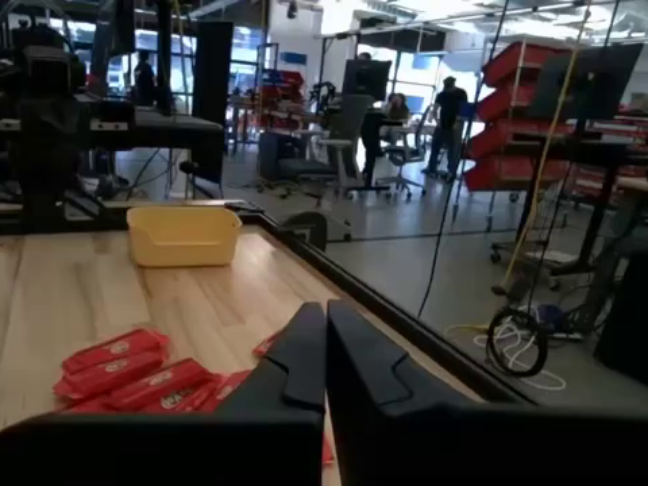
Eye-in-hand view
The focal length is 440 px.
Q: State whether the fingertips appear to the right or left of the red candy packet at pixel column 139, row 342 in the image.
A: right
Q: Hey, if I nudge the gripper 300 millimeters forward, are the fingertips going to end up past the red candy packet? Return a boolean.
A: true
